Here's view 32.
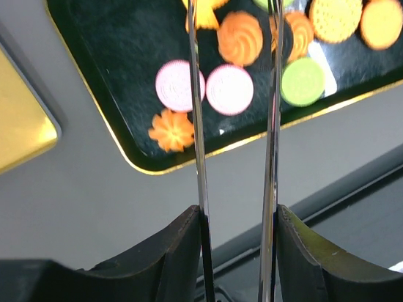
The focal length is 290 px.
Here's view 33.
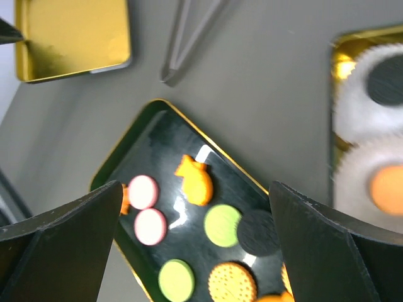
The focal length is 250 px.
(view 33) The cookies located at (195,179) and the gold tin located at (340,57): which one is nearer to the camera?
The gold tin
